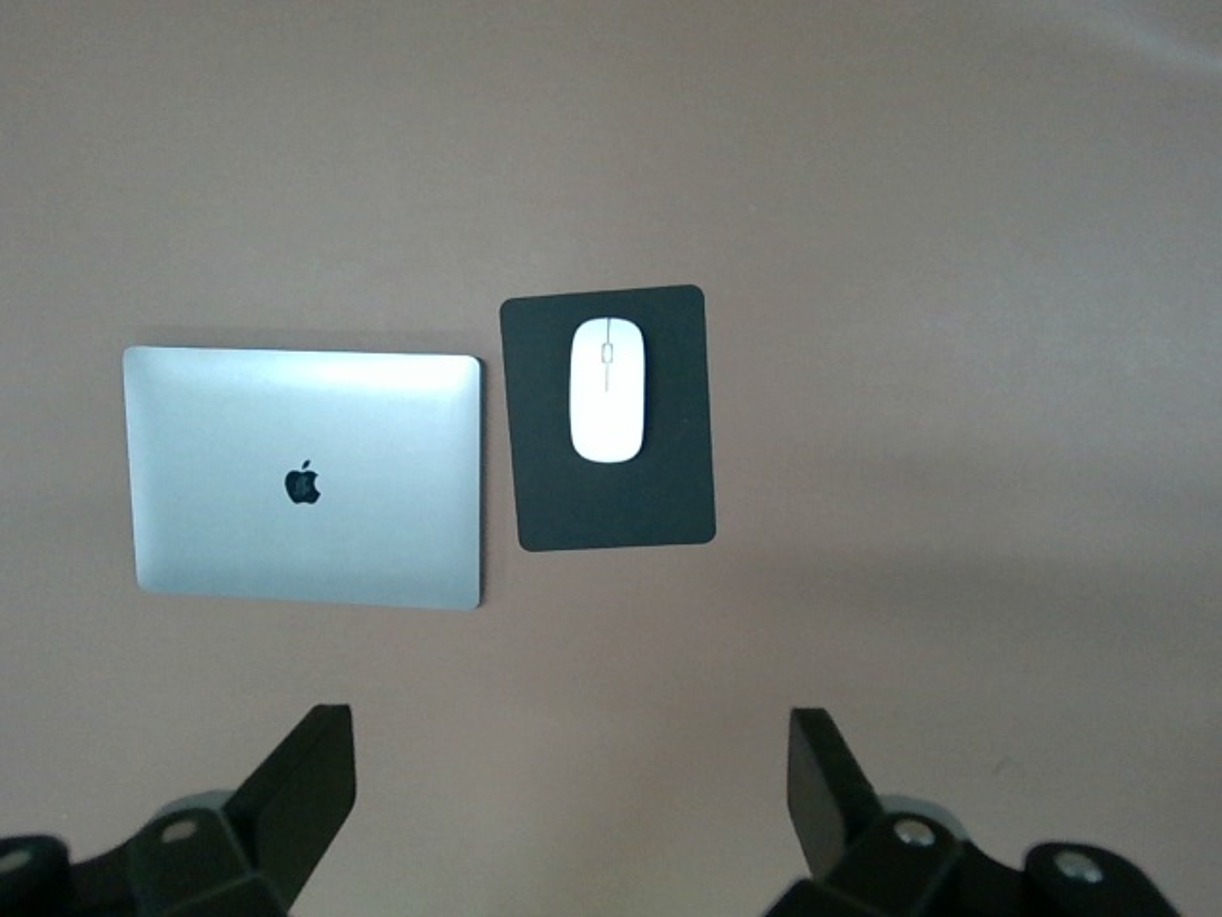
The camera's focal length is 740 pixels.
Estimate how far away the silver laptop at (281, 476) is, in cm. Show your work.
True size ≈ 30.7 cm
Edges: (131, 472), (480, 483)
Size in the image = √((480 − 131)² + (483 − 472)²) = 349 px
Distance = focal length × true size ÷ size in the image = 740 × 30.7 ÷ 349 = 65.1 cm
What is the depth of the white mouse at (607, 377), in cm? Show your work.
True size ≈ 11.5 cm
Edges: (607, 318), (607, 463)
Size in the image = 463 − 318 = 145 px
Distance = focal length × true size ÷ size in the image = 740 × 11.5 ÷ 145 = 58.7 cm
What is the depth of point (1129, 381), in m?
0.579
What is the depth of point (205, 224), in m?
0.606
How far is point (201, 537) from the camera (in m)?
0.636
